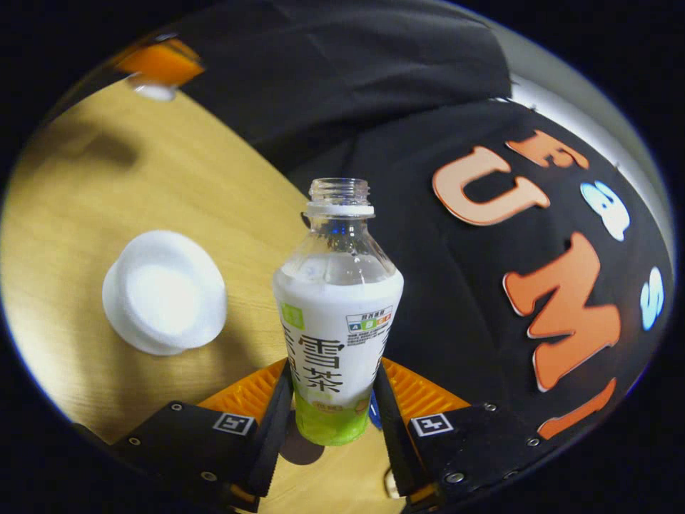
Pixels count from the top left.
From where this photo was taken, how far away is the spot at pixel (492, 217)?
A. 95.3 centimeters
B. 50.4 centimeters
B.
Find the depth of the spot at pixel (242, 114).
A. 40.7 centimeters
B. 69.6 centimeters
C. 23.8 centimeters
B.
Estimate how far from the lens the spot at pixel (350, 150) is.
A. 44.4 centimeters
B. 84.3 centimeters
B.
how far is the spot at pixel (434, 193) from the spot at pixel (364, 357) in real life
A. 33.9 centimeters
B. 231.4 centimeters
C. 64.2 centimeters
D. 121.9 centimeters
C.
